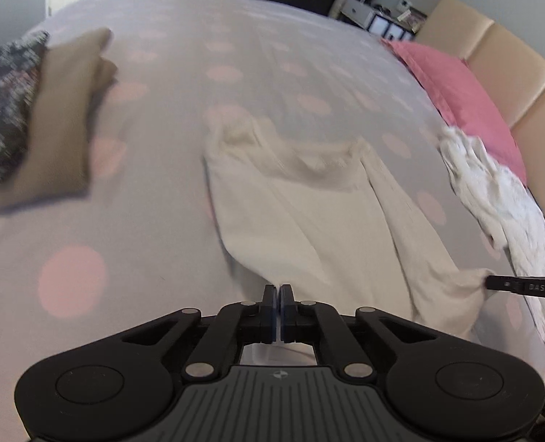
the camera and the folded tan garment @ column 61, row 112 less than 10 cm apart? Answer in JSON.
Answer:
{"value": false}
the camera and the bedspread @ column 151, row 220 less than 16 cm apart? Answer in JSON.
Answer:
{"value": false}
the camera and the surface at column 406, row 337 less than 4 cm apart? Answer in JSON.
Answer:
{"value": false}
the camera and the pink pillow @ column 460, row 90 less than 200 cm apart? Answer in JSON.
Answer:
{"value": true}
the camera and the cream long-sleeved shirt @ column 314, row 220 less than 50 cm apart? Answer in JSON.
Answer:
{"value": true}
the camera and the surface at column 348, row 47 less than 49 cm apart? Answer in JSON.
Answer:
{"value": false}
